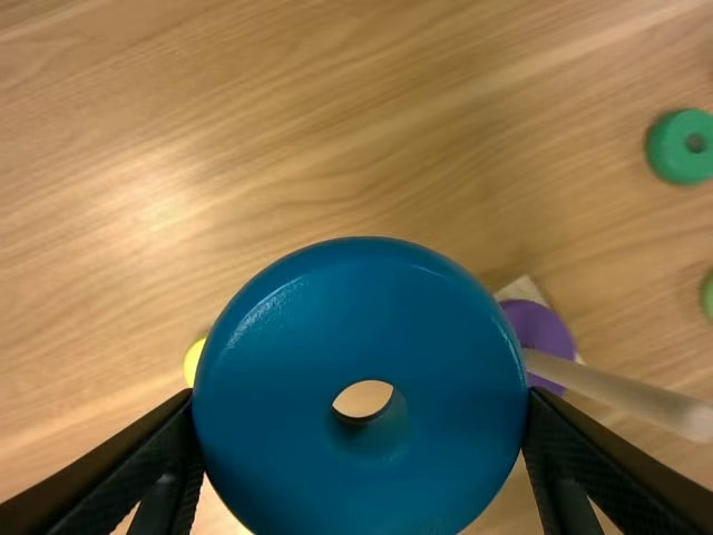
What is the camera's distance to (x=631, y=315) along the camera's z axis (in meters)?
0.336

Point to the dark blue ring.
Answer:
(291,336)

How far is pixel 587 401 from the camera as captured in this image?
1.084 ft

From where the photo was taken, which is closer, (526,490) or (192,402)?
(192,402)

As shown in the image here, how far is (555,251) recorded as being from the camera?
1.099 feet

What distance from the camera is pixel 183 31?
327mm

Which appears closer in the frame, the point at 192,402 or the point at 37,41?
the point at 192,402

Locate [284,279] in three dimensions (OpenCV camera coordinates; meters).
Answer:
(-0.013, 0.002, 0.076)

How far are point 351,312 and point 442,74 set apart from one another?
0.310m

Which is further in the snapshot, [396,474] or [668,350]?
[668,350]

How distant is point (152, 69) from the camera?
0.325 metres

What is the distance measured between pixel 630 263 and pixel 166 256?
13.92 inches

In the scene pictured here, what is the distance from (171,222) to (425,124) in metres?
0.205

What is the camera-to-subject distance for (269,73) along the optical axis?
330 millimetres

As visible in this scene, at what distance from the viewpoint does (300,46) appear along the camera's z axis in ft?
1.089

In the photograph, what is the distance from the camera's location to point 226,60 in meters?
0.328

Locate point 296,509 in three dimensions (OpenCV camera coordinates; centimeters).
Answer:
(-1.2, 4.5, 7.9)

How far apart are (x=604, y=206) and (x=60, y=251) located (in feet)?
1.352
